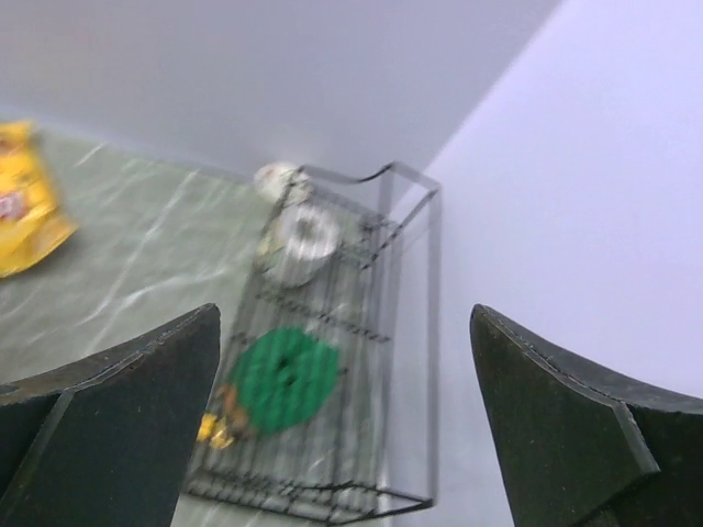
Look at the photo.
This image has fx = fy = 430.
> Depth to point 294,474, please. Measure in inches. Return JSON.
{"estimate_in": 22.3}
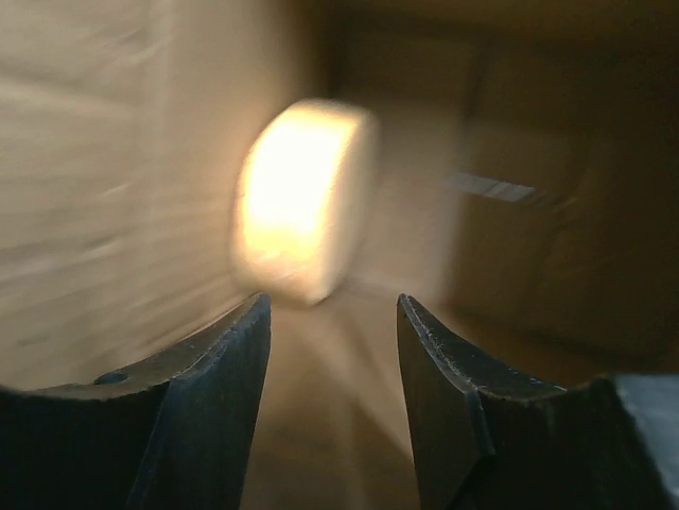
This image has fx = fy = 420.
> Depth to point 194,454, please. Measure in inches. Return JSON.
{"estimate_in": 3.1}
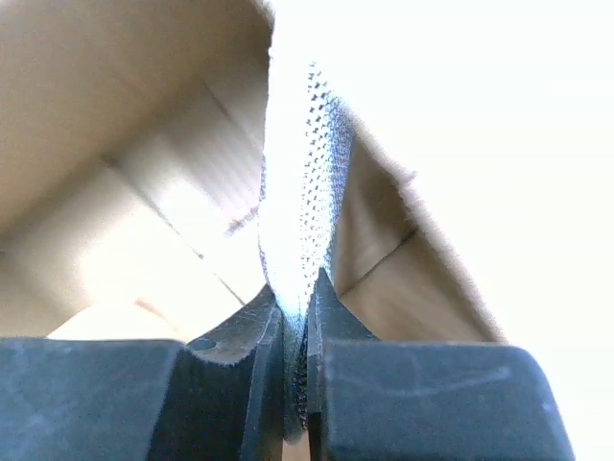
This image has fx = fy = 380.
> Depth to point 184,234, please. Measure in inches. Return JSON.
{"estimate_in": 10.7}
